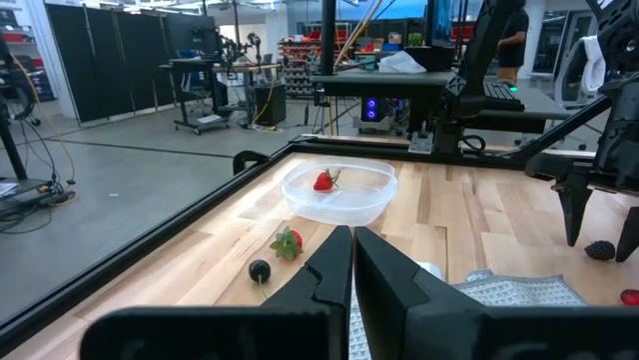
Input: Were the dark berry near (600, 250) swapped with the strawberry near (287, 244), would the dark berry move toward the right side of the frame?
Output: no
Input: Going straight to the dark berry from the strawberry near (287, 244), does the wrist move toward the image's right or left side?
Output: right
